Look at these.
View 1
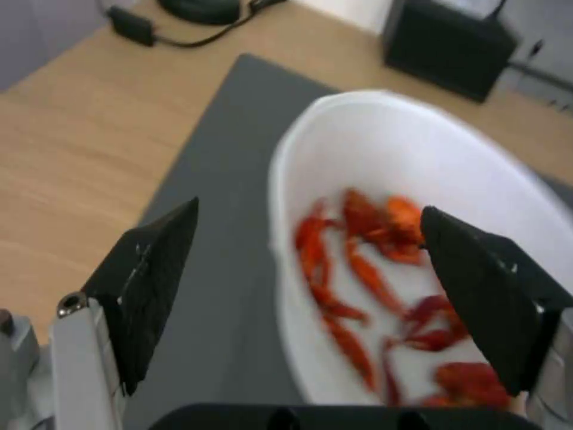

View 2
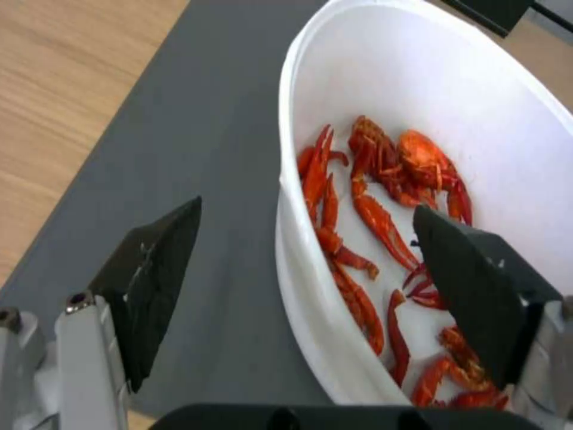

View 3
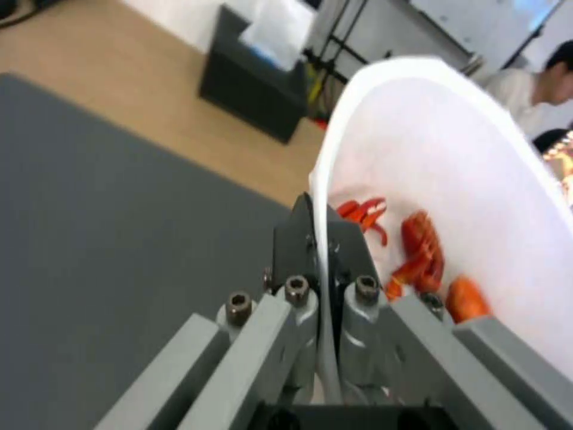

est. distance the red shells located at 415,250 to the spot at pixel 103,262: 34.7 centimetres
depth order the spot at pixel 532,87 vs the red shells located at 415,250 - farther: the spot at pixel 532,87
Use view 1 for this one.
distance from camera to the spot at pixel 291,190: 22.6 centimetres
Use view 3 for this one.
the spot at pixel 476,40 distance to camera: 273.8 centimetres
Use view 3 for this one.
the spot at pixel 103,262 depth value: 35.1 centimetres
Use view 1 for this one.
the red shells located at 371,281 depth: 25.2 centimetres
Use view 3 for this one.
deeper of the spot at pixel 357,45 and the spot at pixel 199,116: the spot at pixel 357,45
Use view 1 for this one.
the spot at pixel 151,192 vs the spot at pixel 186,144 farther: the spot at pixel 186,144
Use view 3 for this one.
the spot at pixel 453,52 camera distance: 289.5 centimetres
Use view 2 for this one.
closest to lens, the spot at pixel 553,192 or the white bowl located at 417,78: the spot at pixel 553,192
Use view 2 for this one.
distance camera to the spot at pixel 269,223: 21.9 centimetres
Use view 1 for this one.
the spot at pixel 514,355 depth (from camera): 7.9 centimetres
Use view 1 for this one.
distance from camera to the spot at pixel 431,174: 27.7 centimetres
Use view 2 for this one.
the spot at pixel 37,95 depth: 20.5 centimetres
